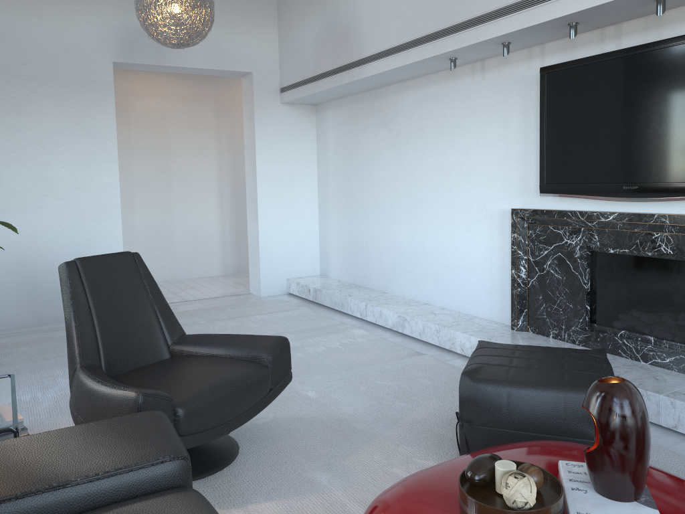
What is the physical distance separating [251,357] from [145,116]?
16.3 ft

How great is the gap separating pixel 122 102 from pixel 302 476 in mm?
5474

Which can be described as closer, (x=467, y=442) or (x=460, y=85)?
(x=467, y=442)

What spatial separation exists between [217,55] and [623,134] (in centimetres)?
378

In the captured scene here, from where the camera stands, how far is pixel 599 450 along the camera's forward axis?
1402 mm

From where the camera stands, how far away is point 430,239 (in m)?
4.52

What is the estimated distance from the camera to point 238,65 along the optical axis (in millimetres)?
5583

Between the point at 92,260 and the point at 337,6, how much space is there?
3.12 m

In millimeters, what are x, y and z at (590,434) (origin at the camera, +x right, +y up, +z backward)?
(868, -703, -2076)

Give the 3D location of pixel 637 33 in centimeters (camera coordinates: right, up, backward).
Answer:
(148, 100, -297)

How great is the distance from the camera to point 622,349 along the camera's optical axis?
312cm

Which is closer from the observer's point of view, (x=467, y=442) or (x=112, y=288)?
(x=467, y=442)

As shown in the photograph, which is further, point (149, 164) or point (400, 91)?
point (149, 164)

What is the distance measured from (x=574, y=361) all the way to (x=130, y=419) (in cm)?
167

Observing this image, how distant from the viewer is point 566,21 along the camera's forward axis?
2984 millimetres

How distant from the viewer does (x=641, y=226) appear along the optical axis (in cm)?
296

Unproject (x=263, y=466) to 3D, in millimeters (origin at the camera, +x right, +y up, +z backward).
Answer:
(-306, -909, -2307)

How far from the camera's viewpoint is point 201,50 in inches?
213

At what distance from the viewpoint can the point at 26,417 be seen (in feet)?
9.45

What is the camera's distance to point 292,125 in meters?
5.90

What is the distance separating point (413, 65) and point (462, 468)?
298 cm

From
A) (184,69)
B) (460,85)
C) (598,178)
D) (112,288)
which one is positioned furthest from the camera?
(184,69)

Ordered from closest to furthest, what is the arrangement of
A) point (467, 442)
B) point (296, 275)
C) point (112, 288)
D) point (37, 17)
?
point (467, 442) → point (112, 288) → point (37, 17) → point (296, 275)
